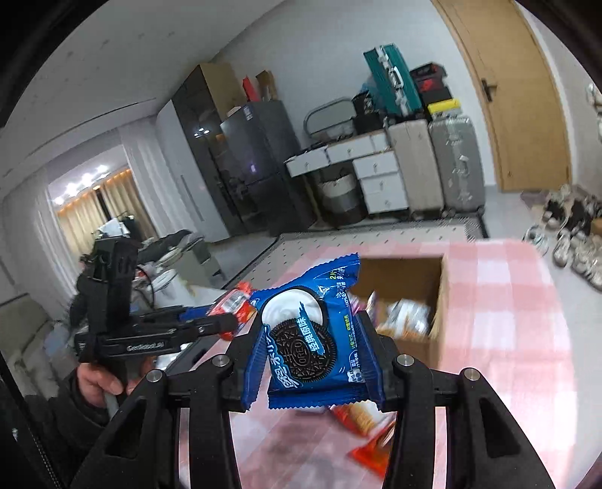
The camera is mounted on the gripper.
**Question:** Need the farther of the blue Oreo packet and the point at (300, 414) from the camera. Tell me briefly. If something is missing from the image, reply missing.
**Answer:** I think the point at (300, 414).

**Question:** how far away is the point at (244, 253) from the camera in this shot
Tell me briefly.
**Answer:** Approximately 2.89 m.

**Question:** Which is further off, the point at (254, 176) or the point at (247, 270)? Tell me briefly.
**Answer:** I'd go with the point at (254, 176).

